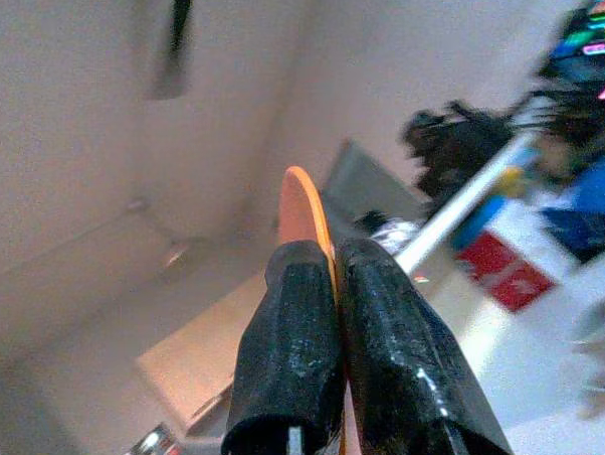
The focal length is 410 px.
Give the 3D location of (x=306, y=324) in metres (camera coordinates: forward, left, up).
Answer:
(0.064, -0.001, -0.015)

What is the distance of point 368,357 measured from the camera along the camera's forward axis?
2.42 inches

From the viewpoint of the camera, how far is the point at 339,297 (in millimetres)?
76

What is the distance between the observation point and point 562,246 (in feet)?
3.113

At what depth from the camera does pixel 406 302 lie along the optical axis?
0.217 feet

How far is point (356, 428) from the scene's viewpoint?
0.066m

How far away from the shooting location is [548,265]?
0.938 metres

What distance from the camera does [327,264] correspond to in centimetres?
8.4

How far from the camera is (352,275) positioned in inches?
2.90

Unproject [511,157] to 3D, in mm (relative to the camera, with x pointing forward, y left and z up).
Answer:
(820, -420, 141)

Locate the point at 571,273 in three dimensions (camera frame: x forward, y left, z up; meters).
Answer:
(0.929, -0.611, -0.104)

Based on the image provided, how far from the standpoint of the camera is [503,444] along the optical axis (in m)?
0.058

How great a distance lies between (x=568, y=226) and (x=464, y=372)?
1030 millimetres

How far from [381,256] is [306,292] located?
0.018m

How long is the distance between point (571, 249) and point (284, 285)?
104.7 centimetres
